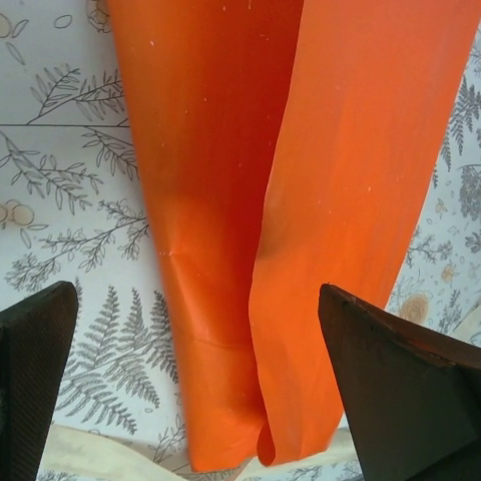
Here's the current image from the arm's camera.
the bright orange paper wrap at [373, 67] depth along approach from fingertips (inches): 4.4
the bright orange paper wrap at [373, 67] left or right of hand: right
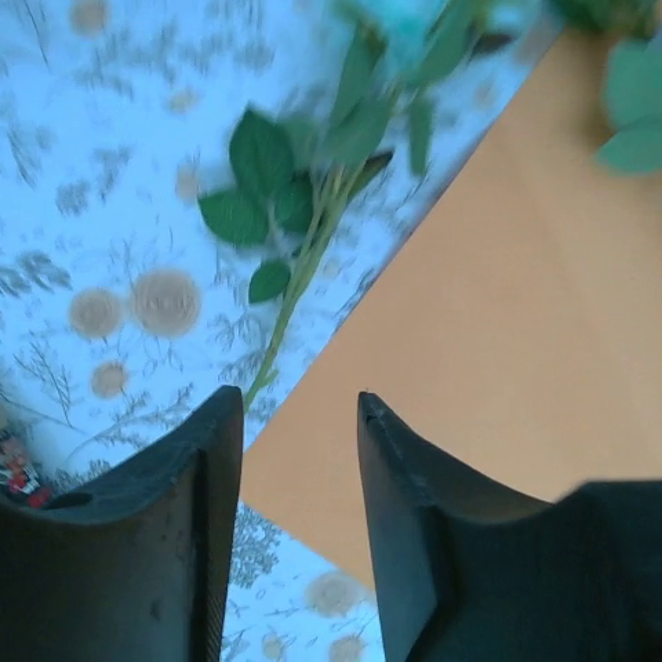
the paper at [530, 331] depth along approach from fingertips (inches): 5.0
the paper at [530, 331] left or right of hand: right
